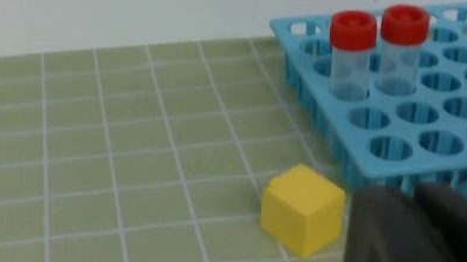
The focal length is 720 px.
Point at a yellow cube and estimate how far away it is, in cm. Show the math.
Pixel: (300, 209)
Edges: (268, 184), (338, 237)
Apparent size = √((338 − 268)² + (237 − 184)²) = 88 px
True size ≈ 5.6 cm
Depth = focal length × true size ÷ apparent size = 720 × 5.6 ÷ 88 = 45.8 cm
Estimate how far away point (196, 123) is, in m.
0.583
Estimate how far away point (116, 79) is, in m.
0.647
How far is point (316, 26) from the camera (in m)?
0.605
